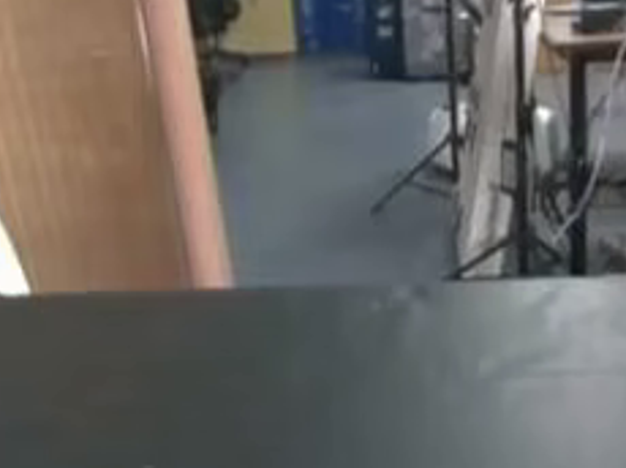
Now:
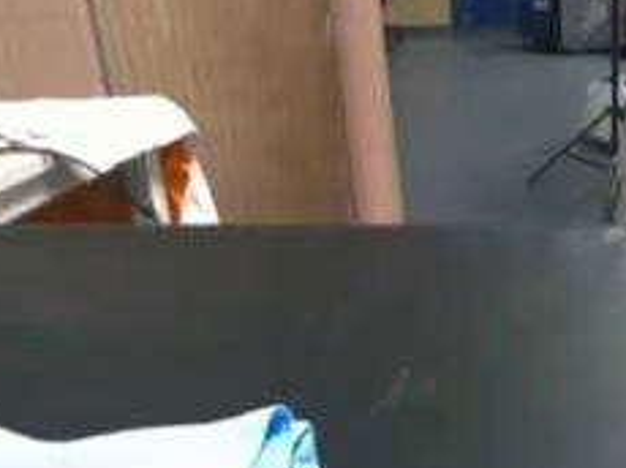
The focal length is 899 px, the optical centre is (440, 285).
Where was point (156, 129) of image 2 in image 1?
out of view
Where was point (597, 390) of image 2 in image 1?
out of view
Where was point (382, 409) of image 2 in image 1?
out of view
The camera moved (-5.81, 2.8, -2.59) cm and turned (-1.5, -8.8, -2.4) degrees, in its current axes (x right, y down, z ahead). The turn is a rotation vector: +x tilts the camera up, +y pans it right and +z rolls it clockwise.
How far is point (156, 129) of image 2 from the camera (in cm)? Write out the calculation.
Match in image 1: out of view, so can't triangulate
Depth by eye ≈ 125.8 cm
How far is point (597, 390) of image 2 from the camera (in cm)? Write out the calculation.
Match in image 1: out of view, so can't triangulate
Depth by eye ≈ 44.6 cm
